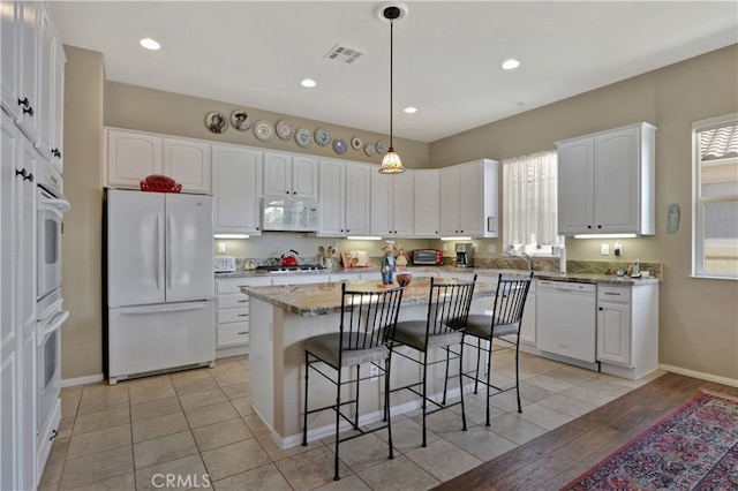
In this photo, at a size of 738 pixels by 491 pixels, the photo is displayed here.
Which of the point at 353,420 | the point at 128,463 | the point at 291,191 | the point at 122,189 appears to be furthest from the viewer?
the point at 291,191

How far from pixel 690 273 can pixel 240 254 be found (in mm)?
4879

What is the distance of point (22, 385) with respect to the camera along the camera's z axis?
1.67 metres

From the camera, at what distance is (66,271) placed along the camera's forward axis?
3531mm

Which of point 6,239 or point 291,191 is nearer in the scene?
point 6,239

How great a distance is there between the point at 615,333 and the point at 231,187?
14.3ft

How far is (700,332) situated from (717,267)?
0.62m

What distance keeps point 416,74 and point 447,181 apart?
224cm

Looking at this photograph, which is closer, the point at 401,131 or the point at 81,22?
the point at 81,22

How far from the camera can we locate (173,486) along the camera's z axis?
207cm

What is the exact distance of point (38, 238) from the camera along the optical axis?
2006 mm

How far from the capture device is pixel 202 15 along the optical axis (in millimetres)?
3033

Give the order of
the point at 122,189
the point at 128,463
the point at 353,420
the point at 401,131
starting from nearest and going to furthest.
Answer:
the point at 128,463, the point at 353,420, the point at 122,189, the point at 401,131

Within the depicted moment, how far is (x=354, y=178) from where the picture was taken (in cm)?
566

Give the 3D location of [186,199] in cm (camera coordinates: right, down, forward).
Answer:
(-182, -45, 389)

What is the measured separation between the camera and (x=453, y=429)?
107 inches

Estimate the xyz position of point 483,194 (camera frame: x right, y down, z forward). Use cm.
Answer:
(161, -72, 549)

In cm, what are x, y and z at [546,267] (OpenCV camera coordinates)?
(226, 29, 500)

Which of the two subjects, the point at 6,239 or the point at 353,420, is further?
the point at 353,420

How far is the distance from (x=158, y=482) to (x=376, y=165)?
185 inches

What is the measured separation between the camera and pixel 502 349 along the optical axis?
4711mm

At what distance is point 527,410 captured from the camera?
9.86 feet

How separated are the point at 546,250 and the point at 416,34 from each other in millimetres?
3203
